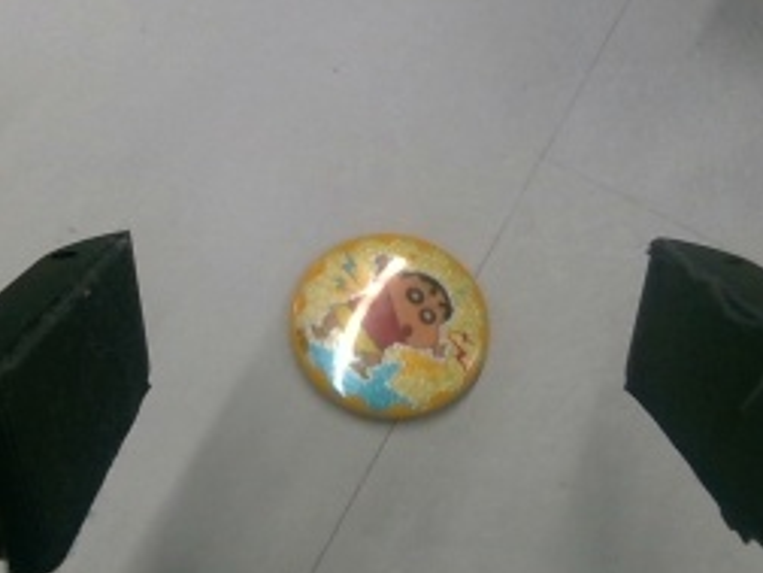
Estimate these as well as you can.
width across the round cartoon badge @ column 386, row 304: 4.2 centimetres
